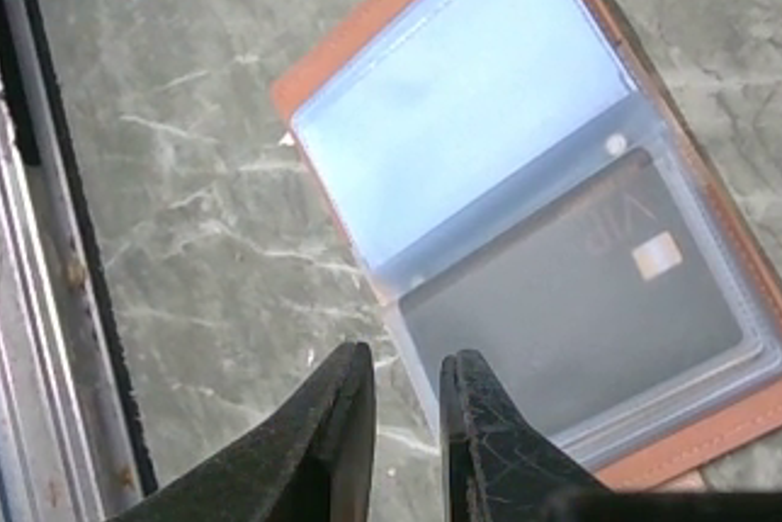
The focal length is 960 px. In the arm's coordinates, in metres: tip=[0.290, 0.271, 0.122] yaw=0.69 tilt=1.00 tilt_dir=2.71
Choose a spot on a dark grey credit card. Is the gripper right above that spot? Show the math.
Dark grey credit card: pixel (596, 304)
Spot straight below the gripper: (658, 310)
Error right in the picture ≈ -0.016 m
Error up in the picture ≈ 0.001 m
Picture right, in the arm's axes = (cos(yaw), sin(yaw)) = (cos(0.69), sin(0.69)) = (0.771, 0.637)
Picture up, in the arm's axes = (-sin(yaw), cos(yaw)) = (-0.637, 0.771)
Move = error right * picture right + error up * picture up = -0.016 * (0.771, 0.637) + 0.001 * (-0.637, 0.771) = (-0.013, -0.009) m
Goal = tip + move = (0.290, 0.271) + (-0.013, -0.009) = (0.277, 0.262) m
Distance to move = sqrt((-0.013)^2 + (-0.009)^2) = 0.016 m
Lined up (within 0.02 m)? 0.016 < 0.02, so yes
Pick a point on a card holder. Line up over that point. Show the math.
Card holder: pixel (525, 200)
Spot straight below the gripper: (658, 310)
Error right in the picture ≈ -0.038 m
Error up in the picture ≈ 0.028 m
Picture right, in the arm's axes = (cos(yaw), sin(yaw)) = (cos(0.69), sin(0.69)) = (0.771, 0.637)
Picture up, in the arm's axes = (-sin(yaw), cos(yaw)) = (-0.637, 0.771)
Move = error right * picture right + error up * picture up = -0.038 * (0.771, 0.637) + 0.028 * (-0.637, 0.771) = (-0.047, -0.003) m
Goal = tip + move = (0.290, 0.271) + (-0.047, -0.003) = (0.243, 0.268) m
Distance to move = sqrt((-0.047)^2 + (-0.003)^2) = 0.047 m
Lined up before moving (within 0.02 m)? 0.047 >= 0.02, so no
